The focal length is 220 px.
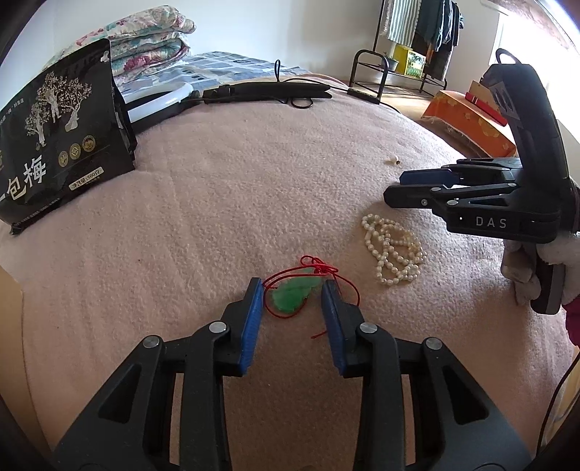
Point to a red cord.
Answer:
[297, 272]

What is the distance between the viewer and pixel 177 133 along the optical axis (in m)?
0.233

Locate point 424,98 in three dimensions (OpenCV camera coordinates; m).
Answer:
(1.493, -1.453, 1.869)

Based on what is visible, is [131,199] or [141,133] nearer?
[131,199]

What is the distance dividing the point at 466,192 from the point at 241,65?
2.639 feet

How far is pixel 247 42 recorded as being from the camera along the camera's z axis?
3.583ft

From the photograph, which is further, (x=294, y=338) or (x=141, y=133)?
(x=141, y=133)

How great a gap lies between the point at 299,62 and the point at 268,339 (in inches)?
74.65

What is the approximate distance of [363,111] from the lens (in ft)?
1.036

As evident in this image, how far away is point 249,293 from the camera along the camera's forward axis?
101mm

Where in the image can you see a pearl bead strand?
(393, 250)

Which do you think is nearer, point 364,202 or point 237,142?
point 364,202

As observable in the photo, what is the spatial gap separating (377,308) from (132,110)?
0.341 meters

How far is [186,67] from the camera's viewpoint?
610 mm

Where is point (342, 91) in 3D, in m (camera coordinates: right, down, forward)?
(0.104, -0.276, 0.384)

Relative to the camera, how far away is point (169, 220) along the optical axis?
0.146 m

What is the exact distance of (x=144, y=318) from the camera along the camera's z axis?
10.0 cm

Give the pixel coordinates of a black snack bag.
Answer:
(58, 145)

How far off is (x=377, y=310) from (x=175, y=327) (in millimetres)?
113

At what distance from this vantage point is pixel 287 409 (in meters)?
0.080
